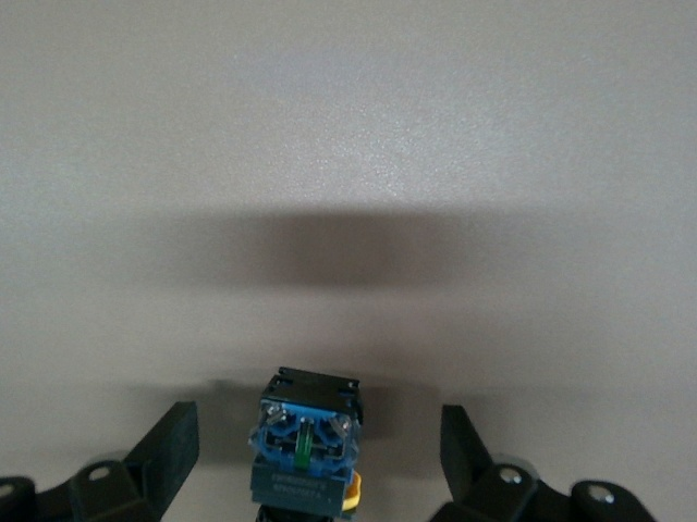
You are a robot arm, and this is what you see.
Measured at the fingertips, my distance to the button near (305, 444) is 27mm.
